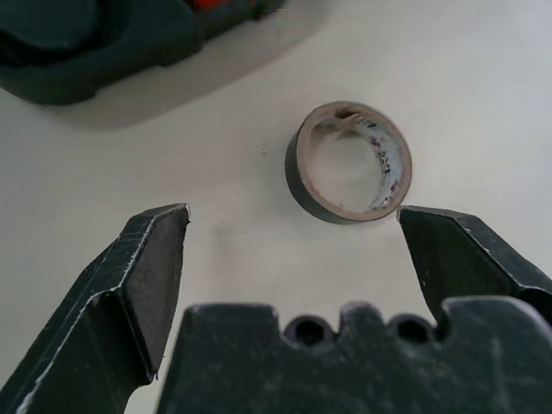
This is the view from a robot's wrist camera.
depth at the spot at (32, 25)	12.2 cm
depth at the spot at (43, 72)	11.4 cm
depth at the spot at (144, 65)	13.4 cm
